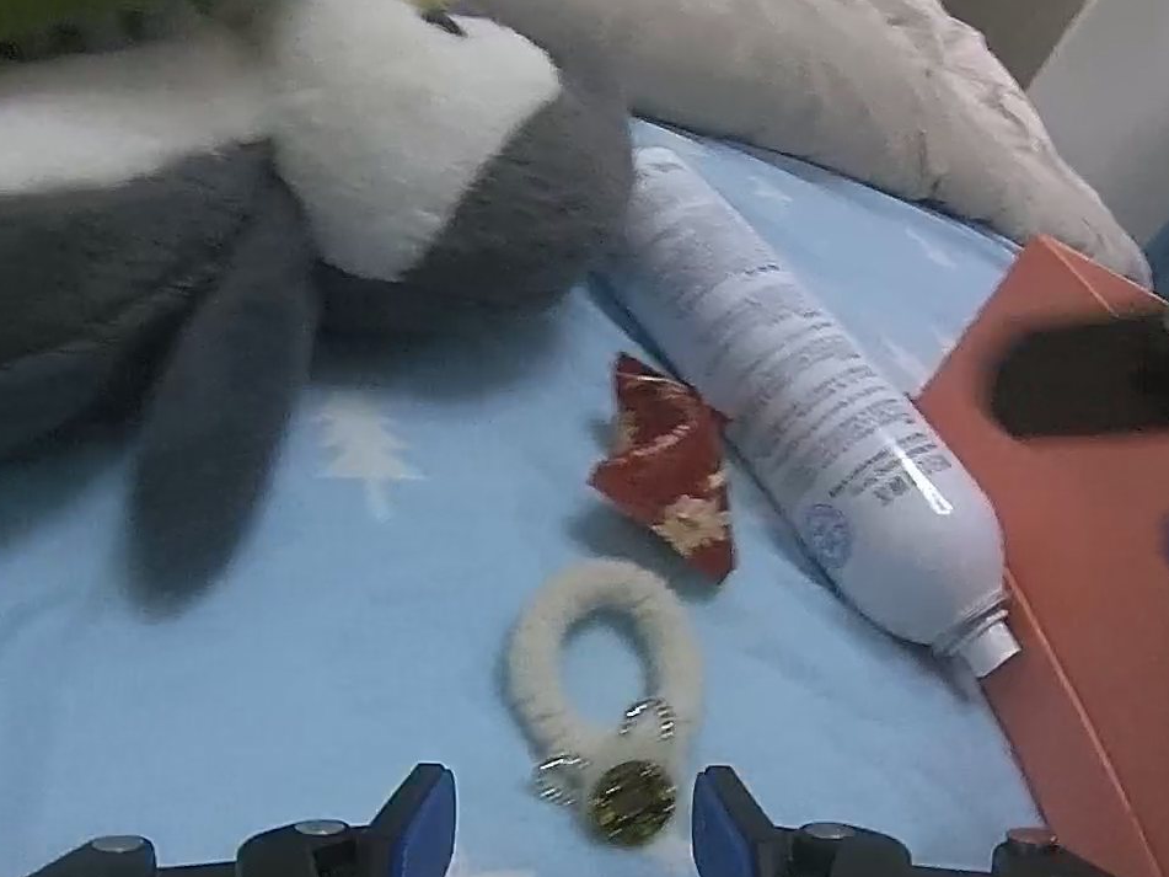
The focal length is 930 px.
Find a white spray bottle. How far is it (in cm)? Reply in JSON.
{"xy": [881, 503], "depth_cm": 27.3}
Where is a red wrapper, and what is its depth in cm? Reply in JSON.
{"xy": [663, 475], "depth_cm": 26.4}
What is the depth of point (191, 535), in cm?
19.5
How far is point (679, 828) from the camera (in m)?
0.215
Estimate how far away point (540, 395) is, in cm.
29.5
